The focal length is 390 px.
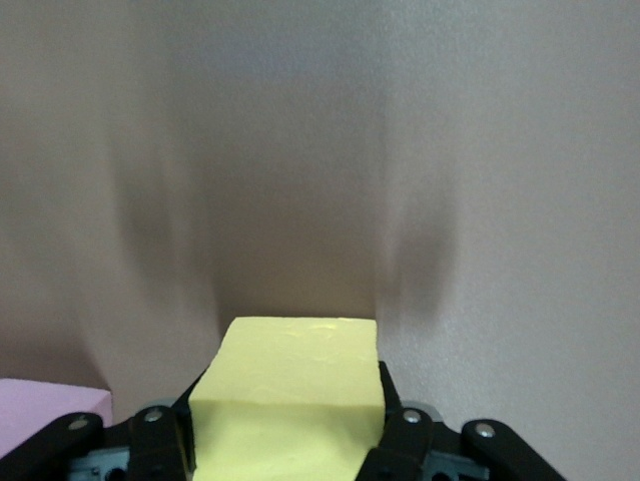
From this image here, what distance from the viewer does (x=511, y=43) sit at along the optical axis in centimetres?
14.3

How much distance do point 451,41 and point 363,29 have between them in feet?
0.110

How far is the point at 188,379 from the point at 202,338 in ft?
0.076

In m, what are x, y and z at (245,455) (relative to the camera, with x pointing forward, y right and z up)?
(0.122, -0.024, -0.068)

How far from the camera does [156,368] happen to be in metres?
0.185

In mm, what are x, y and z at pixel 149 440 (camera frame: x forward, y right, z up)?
(98, -44, -51)

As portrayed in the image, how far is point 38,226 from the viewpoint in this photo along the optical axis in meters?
0.180

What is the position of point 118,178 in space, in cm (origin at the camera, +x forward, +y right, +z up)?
(17.1, -8.9, 2.7)

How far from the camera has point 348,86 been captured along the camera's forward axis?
15.2 cm

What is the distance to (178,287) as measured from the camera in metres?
0.177

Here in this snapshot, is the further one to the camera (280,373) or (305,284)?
(305,284)

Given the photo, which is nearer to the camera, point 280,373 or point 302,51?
point 280,373

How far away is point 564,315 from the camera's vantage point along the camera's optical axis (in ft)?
0.516

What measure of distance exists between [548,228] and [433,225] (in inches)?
1.76

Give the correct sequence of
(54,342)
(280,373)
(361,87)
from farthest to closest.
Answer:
(54,342) > (361,87) > (280,373)

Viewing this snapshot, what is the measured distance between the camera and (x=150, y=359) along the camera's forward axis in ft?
0.607

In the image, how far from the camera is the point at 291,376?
129 millimetres

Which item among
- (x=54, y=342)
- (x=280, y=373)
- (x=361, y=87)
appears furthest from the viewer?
(x=54, y=342)

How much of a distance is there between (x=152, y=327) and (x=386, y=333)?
108mm

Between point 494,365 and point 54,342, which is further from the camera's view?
point 54,342

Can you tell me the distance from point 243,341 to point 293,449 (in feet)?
0.153

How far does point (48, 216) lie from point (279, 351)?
0.127 metres

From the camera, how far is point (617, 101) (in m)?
0.142
